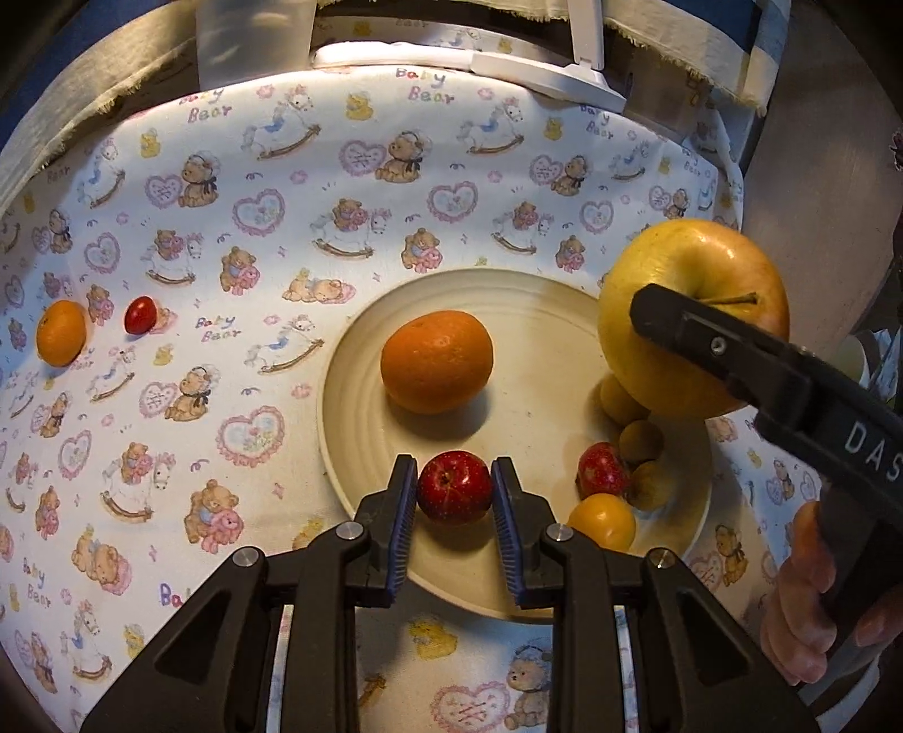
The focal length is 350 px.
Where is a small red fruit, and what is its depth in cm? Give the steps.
Pixel: (452, 484)
Opposite edges: (455, 450), (455, 525)
Size in pixels = 525 - 450 = 75 px
Actual size ≈ 2.6 cm
Distance from the camera = focal length · actual size / size in pixels = 350 · 2.6 / 75 = 12.1 cm
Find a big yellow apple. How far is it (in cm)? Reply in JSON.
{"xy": [697, 258], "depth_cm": 10.0}
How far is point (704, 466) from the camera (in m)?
0.14
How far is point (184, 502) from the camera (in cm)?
11.5
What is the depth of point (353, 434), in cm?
14.0
